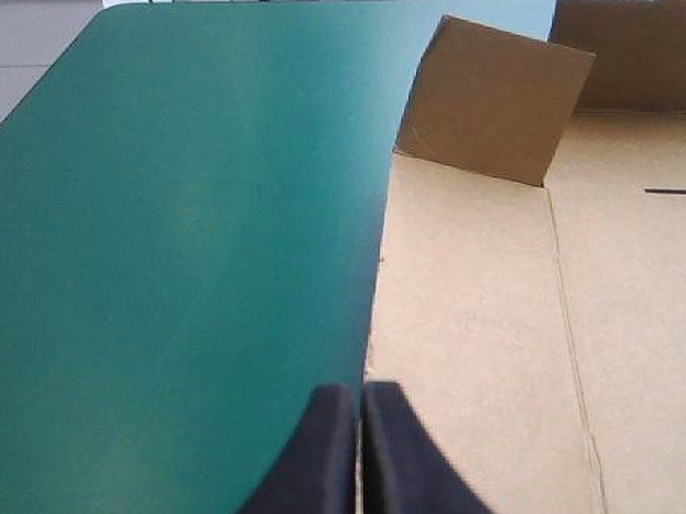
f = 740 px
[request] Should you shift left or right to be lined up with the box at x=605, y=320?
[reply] Right
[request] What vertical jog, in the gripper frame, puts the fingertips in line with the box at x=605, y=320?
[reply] Down: 9.8 cm
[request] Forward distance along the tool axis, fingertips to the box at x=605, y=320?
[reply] About 23.5 cm
